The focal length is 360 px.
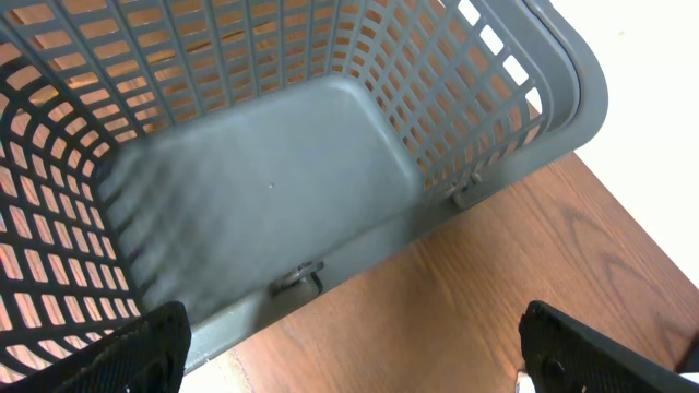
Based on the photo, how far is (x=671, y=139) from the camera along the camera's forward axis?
0.473 m

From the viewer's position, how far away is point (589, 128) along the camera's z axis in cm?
22.9

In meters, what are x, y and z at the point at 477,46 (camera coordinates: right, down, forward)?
(0.111, -0.133, 0.311)

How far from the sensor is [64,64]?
29.9 cm

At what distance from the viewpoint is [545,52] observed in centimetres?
25.8

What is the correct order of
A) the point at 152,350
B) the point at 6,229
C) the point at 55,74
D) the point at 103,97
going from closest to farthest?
the point at 152,350 < the point at 6,229 < the point at 55,74 < the point at 103,97

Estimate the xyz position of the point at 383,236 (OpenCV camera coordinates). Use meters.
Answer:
(0.017, 0.020, 0.184)

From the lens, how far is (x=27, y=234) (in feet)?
0.851

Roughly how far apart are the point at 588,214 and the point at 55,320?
2.183 feet

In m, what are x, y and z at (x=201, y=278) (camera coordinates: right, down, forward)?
(-0.169, 0.091, 0.397)

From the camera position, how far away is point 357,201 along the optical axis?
18.13 inches

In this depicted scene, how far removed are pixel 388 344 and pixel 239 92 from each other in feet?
1.190

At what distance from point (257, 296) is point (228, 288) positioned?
263 millimetres

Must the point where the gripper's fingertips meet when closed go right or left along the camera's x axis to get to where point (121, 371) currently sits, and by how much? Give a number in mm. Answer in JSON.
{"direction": "left", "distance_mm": 47}

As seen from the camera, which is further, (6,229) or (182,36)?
(182,36)

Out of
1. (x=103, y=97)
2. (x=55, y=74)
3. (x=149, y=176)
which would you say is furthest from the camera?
(x=149, y=176)

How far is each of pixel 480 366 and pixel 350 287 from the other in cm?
19.1

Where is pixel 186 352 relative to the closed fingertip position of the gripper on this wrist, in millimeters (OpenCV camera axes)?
(-45, 9, 3)

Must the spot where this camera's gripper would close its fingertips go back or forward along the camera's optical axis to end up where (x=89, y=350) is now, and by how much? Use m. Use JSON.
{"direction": "back", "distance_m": 0.025}

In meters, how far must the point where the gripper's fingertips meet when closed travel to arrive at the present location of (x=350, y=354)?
0.358

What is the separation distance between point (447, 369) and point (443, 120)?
11.82 inches

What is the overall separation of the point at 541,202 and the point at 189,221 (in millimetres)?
501

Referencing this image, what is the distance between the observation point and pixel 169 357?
89 mm

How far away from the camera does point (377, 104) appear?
0.499 m

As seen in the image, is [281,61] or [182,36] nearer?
[182,36]

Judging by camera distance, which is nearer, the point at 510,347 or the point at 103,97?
the point at 103,97

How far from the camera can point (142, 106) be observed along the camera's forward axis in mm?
380
